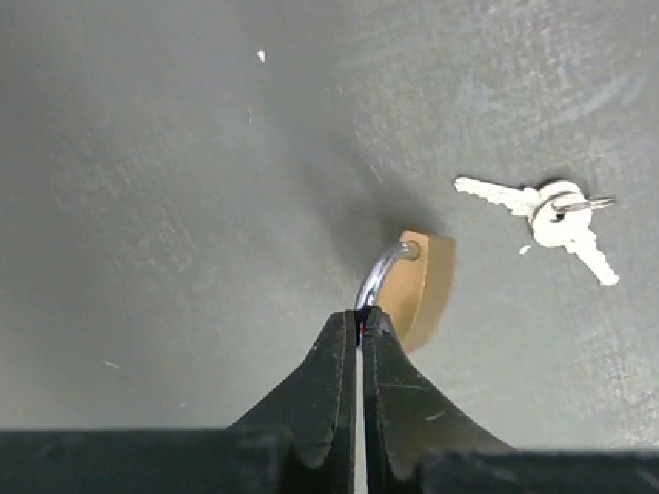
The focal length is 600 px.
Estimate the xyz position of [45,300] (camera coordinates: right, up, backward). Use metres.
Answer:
(-0.089, -0.017, -0.192)

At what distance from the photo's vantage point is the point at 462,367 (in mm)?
219

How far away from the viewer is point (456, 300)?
20.8cm

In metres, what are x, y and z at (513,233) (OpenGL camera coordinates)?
(0.062, 0.005, -0.200)

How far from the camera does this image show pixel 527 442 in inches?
9.32

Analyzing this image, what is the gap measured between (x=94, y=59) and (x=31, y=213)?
0.163 feet

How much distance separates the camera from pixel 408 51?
17.4cm

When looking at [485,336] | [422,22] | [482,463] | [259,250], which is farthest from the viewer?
[485,336]

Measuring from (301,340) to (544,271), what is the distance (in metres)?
0.088

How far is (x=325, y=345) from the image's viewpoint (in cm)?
11.8

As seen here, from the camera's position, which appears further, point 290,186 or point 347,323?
point 290,186

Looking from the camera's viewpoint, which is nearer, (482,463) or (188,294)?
(482,463)

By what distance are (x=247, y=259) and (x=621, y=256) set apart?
13.0 cm

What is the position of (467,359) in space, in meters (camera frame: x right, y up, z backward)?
(0.050, -0.041, -0.218)

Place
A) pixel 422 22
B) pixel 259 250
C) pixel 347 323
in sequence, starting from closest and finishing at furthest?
pixel 347 323, pixel 422 22, pixel 259 250

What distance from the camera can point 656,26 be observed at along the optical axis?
17.8 cm

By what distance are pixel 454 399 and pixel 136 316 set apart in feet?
0.388

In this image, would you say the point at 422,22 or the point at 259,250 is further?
the point at 259,250

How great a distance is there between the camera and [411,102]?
179 millimetres

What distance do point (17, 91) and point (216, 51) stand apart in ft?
0.181

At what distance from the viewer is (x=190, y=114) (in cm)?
17.4

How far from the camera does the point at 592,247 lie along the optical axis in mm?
205

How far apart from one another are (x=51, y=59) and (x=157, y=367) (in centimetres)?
10.1
